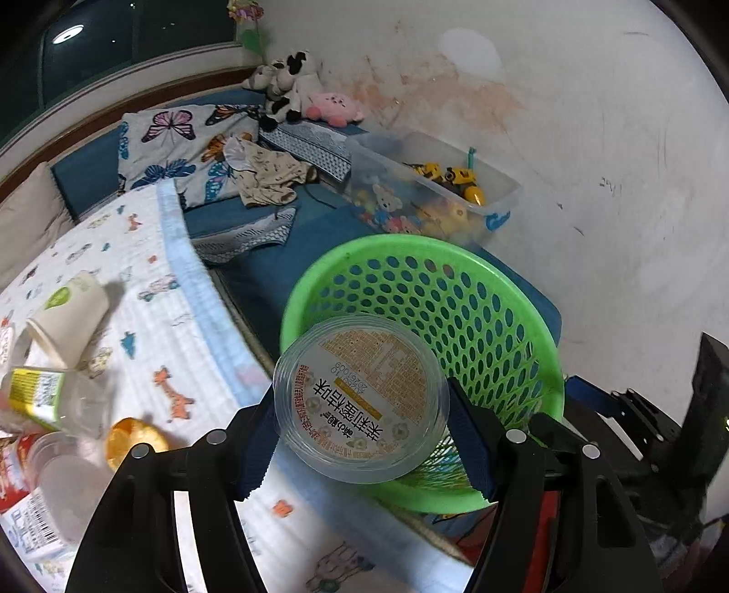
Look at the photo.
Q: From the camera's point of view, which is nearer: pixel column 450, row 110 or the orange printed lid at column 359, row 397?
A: The orange printed lid at column 359, row 397.
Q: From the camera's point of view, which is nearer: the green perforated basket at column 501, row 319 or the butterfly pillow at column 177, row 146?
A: The green perforated basket.
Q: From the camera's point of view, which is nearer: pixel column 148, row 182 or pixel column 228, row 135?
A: Pixel column 148, row 182.
